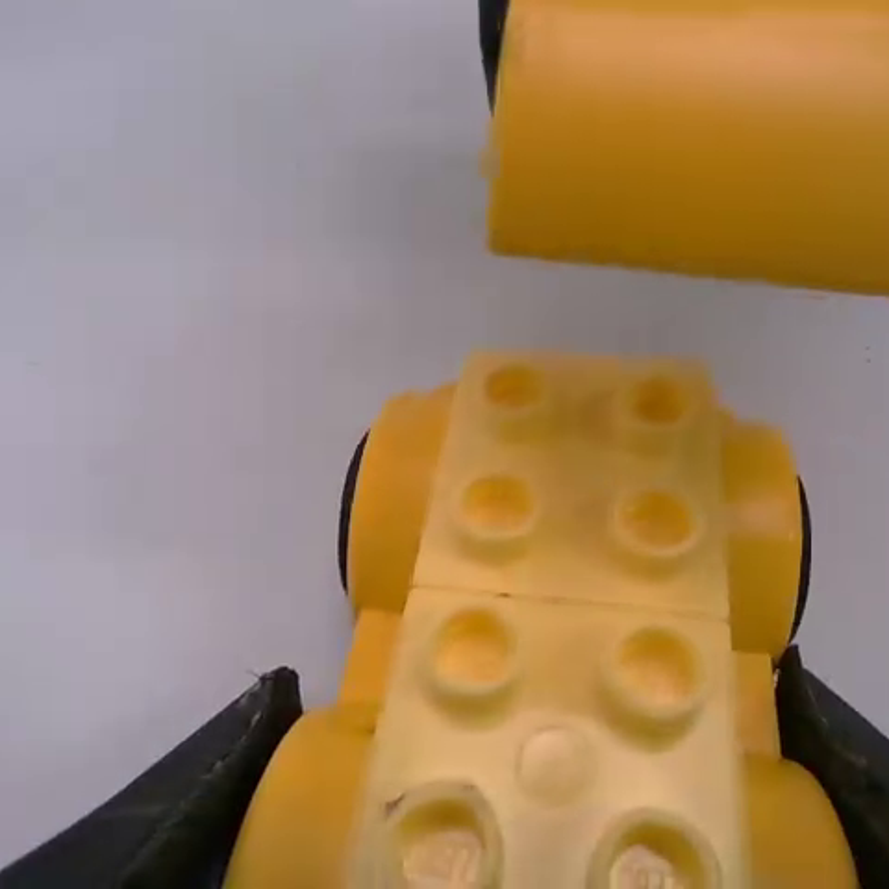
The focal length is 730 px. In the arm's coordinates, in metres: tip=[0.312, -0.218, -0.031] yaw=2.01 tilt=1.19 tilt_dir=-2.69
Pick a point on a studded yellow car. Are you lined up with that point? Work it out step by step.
Studded yellow car: at (556, 639)
Where the gripper would land if lowered vertically: (519, 713)
Error right in the image ≈ 0.005 m
Error up in the image ≈ -0.006 m (measured in the arm's xy plane; from this camera angle, the point appears above the landing spot)
Image right, in the arm's axes = (cos(yaw), sin(yaw)) = (cos(2.01), sin(2.01)) = (-0.425, 0.905)
Image up, in the arm's axes = (-sin(yaw), cos(yaw)) = (-0.905, -0.425)
Move = error right · image right + error up · image up = 0.005 · (-0.425, 0.905) + (-0.006) · (-0.905, -0.425) = (0.003, 0.007) m
New position = tip + move = (0.312, -0.218) + (0.003, 0.007) = (0.315, -0.211) m
Length of the move = √(0.003² + 0.007²) = 0.008 m
Lined up (within 0.02 m)? 0.008 < 0.02, so yes
